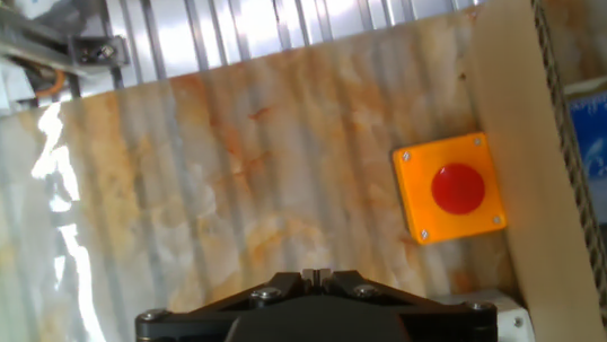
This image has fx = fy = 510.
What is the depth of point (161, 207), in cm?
46.9
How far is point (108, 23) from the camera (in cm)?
47.7
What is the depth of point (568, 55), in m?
0.475
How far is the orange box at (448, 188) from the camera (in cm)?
40.6
